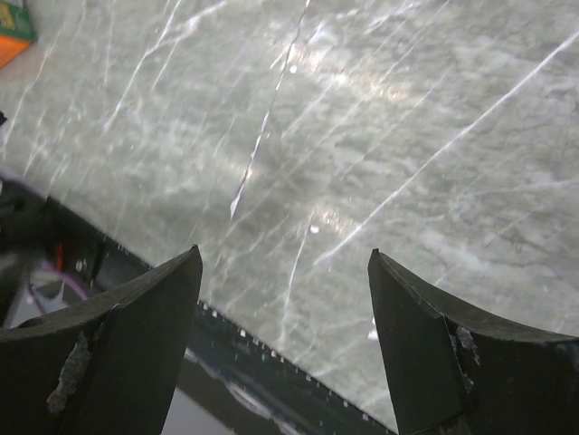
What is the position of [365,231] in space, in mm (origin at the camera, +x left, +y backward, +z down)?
(-60, -304, 14)

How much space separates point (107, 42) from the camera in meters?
0.395

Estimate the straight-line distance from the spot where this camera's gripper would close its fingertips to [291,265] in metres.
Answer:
0.191

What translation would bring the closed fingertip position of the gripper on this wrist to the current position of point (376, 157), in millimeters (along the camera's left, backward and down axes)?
(-72, -143, -66)

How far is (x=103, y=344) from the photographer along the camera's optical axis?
77 millimetres

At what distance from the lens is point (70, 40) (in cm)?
41.8

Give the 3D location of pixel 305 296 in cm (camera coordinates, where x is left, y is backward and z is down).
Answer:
(-0.9, -33.6, 7.6)

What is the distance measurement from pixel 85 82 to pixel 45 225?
7.34 inches

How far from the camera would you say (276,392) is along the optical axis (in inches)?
14.20

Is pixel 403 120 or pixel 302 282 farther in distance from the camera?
pixel 302 282

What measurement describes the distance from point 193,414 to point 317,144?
34.0 cm

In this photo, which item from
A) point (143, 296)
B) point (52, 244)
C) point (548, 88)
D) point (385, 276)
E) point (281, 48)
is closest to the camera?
point (143, 296)

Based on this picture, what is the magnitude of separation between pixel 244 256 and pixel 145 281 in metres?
0.252

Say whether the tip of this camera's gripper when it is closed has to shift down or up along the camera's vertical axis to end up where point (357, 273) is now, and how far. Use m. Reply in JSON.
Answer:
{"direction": "down", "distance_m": 0.032}

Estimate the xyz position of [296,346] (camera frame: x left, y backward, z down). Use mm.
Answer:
(0, -347, 128)

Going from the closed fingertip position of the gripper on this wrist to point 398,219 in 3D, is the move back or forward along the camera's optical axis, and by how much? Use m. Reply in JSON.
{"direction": "forward", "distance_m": 0.143}

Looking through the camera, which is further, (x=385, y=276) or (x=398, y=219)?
(x=398, y=219)

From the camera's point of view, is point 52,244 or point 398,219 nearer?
point 398,219

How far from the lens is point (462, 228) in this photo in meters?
0.273

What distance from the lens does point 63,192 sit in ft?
1.506

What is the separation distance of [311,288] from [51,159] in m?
0.386

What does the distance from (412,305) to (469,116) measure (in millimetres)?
218

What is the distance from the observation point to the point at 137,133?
39.5 centimetres

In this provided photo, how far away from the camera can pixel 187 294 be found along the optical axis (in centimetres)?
13.2

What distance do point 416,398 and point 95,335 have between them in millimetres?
78

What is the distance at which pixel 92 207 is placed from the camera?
0.440 metres

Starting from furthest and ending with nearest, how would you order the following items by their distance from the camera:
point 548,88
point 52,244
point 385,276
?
point 52,244
point 548,88
point 385,276
